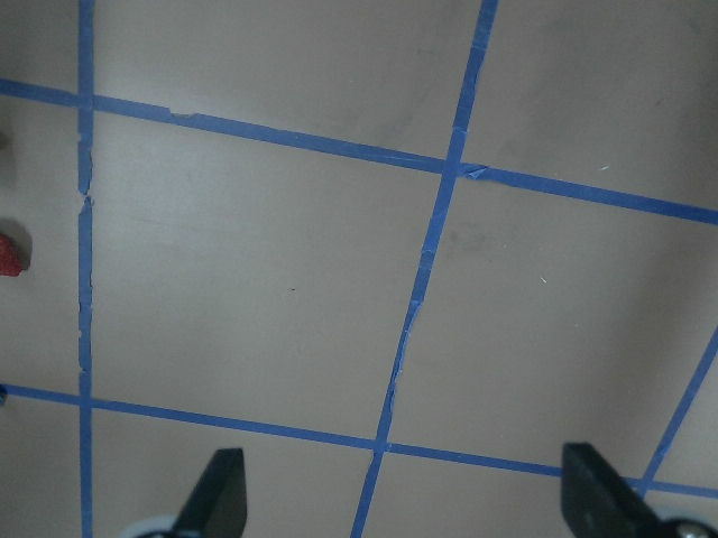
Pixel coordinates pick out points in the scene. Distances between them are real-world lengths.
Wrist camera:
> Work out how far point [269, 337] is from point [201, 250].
8.3 centimeters
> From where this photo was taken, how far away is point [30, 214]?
36.1 centimeters
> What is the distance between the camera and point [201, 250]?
37.2 centimeters
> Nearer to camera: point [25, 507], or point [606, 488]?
Point [606, 488]
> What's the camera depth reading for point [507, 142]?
34.5 centimeters
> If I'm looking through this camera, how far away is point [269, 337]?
39.8 centimeters
